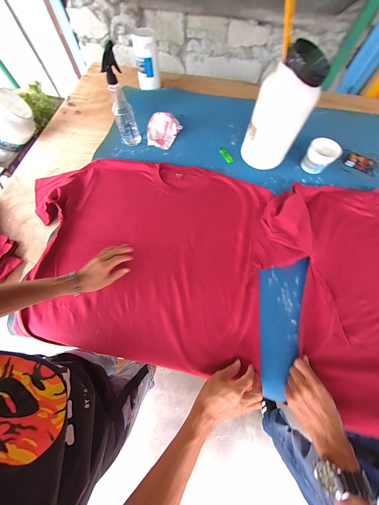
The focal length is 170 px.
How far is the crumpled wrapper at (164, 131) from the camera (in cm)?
67.1
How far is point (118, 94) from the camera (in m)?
0.549
